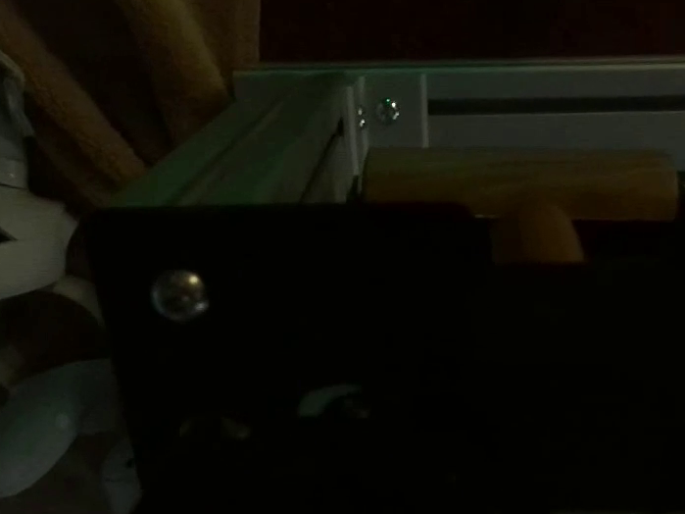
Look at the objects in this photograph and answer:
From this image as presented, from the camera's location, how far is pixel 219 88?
40.1 centimetres

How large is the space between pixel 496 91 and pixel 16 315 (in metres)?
0.320

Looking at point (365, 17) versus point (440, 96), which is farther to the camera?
point (365, 17)

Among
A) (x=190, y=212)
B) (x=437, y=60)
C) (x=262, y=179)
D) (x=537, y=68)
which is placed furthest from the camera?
(x=437, y=60)

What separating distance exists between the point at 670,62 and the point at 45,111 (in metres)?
0.329

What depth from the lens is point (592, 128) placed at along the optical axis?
1.201 ft

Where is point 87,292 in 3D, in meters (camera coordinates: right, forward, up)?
(-0.150, 0.449, -0.022)

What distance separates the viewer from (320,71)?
38.0 centimetres

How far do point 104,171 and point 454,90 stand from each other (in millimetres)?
194

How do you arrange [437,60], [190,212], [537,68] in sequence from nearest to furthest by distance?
[190,212] < [537,68] < [437,60]

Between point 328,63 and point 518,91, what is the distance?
0.349ft

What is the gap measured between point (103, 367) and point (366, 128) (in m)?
0.219

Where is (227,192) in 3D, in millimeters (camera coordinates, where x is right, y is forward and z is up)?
(-28, 187, 16)

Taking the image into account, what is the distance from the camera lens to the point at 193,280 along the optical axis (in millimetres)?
172

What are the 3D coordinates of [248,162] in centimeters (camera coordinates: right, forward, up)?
(-2.6, 21.4, 2.7)

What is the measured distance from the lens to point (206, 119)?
399mm

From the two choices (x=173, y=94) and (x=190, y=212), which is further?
(x=173, y=94)

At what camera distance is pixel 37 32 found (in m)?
0.402

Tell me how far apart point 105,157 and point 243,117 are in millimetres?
160

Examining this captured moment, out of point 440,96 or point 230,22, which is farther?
point 230,22

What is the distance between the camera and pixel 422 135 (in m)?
0.373

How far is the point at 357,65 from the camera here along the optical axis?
0.387m

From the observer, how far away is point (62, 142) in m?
0.413
